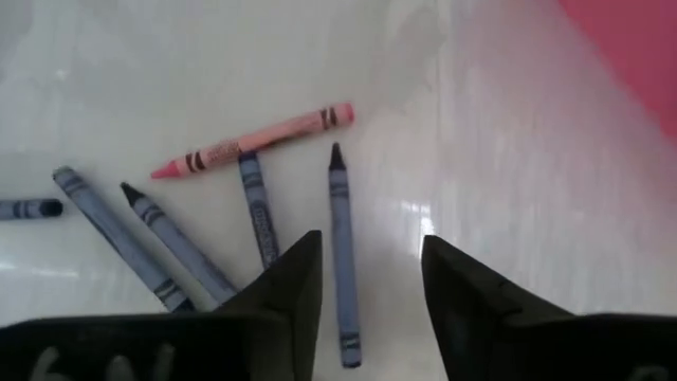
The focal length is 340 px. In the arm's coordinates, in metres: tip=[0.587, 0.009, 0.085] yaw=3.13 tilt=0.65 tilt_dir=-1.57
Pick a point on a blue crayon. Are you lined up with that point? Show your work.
Blue crayon: pixel (342, 227)
Where the gripper would land, going straight down: (365, 260)
Offset right in the picture: about -0.010 m
Offset up in the picture: about 0.013 m
Picture right, in the arm's axes = (cos(yaw), sin(yaw)) = (cos(3.13), sin(3.13)) = (-1.000, 0.012)
Picture up, in the arm's axes = (-sin(yaw), cos(yaw)) = (-0.012, -1.000)
Move = offset right * picture right + offset up * picture up = -0.010 * (-1.000, 0.012) + 0.013 * (-0.012, -1.000) = (0.010, -0.013) m
Target = tip + move = (0.587, 0.009) + (0.010, -0.013) = (0.597, -0.004) m
Distance to move = sqrt(0.010^2 + (-0.013)^2) = 0.016 m
Lined up (within 0.02 m)? 0.016 < 0.02, so yes
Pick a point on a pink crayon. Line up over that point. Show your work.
Pink crayon: pixel (332, 116)
Where the gripper would land, going straight down: (365, 260)
Offset right in the picture: about -0.015 m
Offset up in the picture: about 0.061 m
Picture right, in the arm's axes = (cos(yaw), sin(yaw)) = (cos(3.13), sin(3.13)) = (-1.000, 0.012)
Picture up, in the arm's axes = (-sin(yaw), cos(yaw)) = (-0.012, -1.000)
Move = offset right * picture right + offset up * picture up = -0.015 * (-1.000, 0.012) + 0.061 * (-0.012, -1.000) = (0.014, -0.061) m
Target = tip + move = (0.587, 0.009) + (0.014, -0.061) = (0.601, -0.052) m
Distance to move = sqrt(0.014^2 + (-0.061)^2) = 0.063 m
Lined up to begin with (within 0.02 m)? 0.063 >= 0.02, so no
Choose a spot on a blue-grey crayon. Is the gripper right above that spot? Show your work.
Blue-grey crayon: pixel (90, 204)
Where the gripper would land, going straight down: (365, 260)
Offset right in the picture: about -0.117 m
Offset up in the picture: about 0.022 m
Picture right, in the arm's axes = (cos(yaw), sin(yaw)) = (cos(3.13), sin(3.13)) = (-1.000, 0.012)
Picture up, in the arm's axes = (-sin(yaw), cos(yaw)) = (-0.012, -1.000)
Move = offset right * picture right + offset up * picture up = -0.117 * (-1.000, 0.012) + 0.022 * (-0.012, -1.000) = (0.117, -0.023) m
Target = tip + move = (0.587, 0.009) + (0.117, -0.023) = (0.704, -0.014) m
Distance to move = sqrt(0.117^2 + (-0.023)^2) = 0.119 m
Lined up (within 0.02 m)? 0.119 >= 0.02, so no
